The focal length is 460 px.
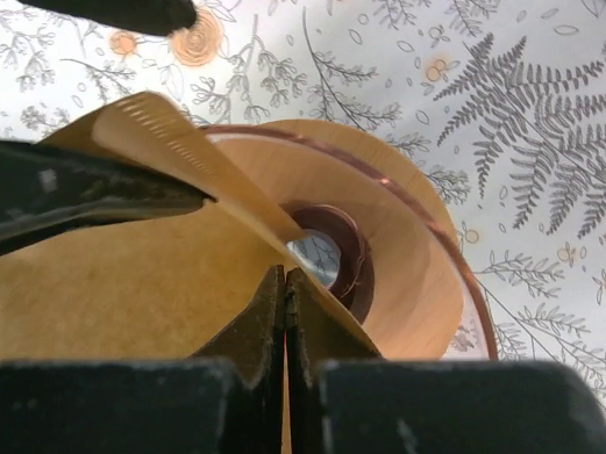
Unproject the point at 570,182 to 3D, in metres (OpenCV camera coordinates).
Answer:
(0.163, -0.027, 0.280)

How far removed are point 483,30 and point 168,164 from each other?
0.249 metres

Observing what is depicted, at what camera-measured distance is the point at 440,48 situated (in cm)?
28.1

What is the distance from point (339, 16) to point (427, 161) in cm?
10.9

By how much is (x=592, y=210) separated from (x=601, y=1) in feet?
0.394

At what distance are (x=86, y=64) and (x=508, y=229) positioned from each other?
32.0 cm

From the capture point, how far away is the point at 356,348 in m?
0.082

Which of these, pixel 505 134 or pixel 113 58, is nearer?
pixel 505 134

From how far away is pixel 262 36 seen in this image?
302mm

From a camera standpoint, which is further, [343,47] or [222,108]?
[222,108]

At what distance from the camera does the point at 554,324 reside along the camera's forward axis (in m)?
0.297

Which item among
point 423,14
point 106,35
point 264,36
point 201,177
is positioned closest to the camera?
point 201,177

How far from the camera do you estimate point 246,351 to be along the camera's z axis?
8.2cm

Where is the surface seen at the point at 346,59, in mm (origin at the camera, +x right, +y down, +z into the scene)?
(28, -108, 294)

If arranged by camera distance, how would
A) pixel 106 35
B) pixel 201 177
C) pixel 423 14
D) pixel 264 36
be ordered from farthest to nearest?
1. pixel 106 35
2. pixel 264 36
3. pixel 423 14
4. pixel 201 177

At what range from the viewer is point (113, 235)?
130mm

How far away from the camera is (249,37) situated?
30.4 centimetres

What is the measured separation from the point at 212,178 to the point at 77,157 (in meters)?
0.042

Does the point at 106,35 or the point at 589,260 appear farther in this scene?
the point at 106,35

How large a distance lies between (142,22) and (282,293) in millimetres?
77

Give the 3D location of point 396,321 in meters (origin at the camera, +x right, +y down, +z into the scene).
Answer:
(0.034, 0.035, 0.169)

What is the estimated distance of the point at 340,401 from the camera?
0.107 feet

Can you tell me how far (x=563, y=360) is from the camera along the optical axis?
0.985 ft
